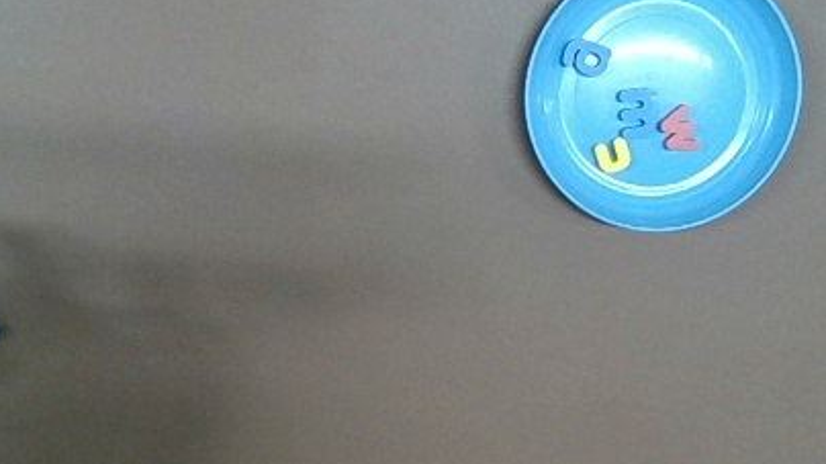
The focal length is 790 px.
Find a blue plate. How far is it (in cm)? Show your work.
Location: (661, 93)
Endpoints: (526, 91), (800, 91)
Span in the image = 800 - 526 = 274 px
True span ~ 19.4 cm
Depth = focal length * true span / span in the image = 790 * 19.4 / 274 = 55.9 cm
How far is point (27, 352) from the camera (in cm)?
63.8
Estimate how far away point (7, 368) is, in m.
0.64
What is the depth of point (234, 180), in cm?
60.7
